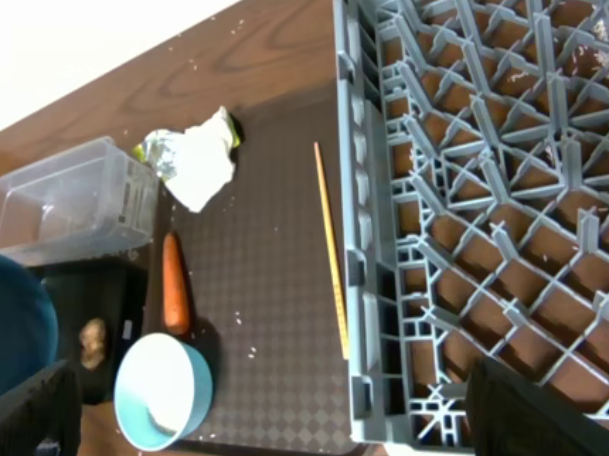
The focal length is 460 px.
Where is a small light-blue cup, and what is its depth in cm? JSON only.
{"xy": [160, 363], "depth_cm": 52.7}
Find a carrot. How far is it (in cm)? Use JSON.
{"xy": [173, 268], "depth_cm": 57.0}
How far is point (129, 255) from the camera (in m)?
0.649
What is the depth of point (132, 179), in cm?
61.1
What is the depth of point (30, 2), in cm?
69.1
